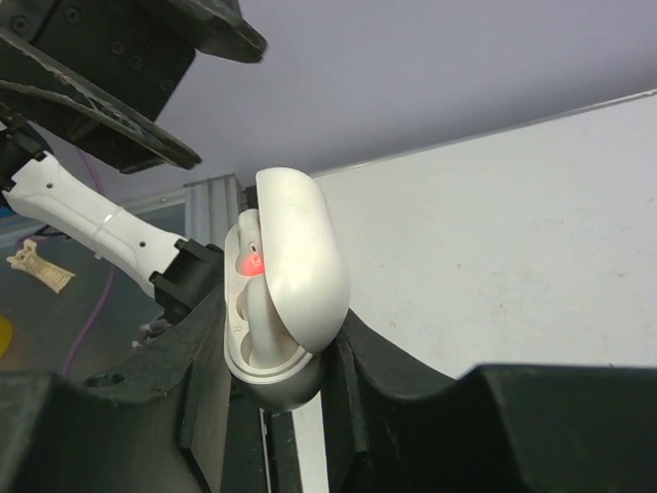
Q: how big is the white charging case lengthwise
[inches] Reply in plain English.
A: Estimated 2.4 in.
